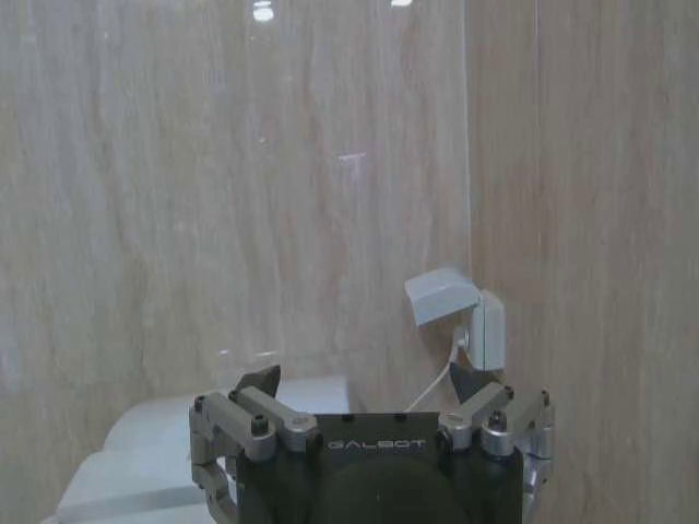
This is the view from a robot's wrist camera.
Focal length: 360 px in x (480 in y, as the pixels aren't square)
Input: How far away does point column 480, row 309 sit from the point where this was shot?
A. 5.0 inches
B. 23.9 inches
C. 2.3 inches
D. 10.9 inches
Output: B
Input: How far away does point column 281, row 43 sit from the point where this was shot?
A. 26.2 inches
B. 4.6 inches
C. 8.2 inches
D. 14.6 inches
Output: A
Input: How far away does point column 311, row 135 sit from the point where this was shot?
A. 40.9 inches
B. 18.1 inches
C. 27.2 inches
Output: C
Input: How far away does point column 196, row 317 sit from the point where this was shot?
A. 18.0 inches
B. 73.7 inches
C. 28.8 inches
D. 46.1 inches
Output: C
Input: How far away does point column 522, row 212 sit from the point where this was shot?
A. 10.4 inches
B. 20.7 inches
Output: B
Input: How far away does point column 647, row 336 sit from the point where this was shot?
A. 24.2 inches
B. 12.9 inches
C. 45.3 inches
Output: B
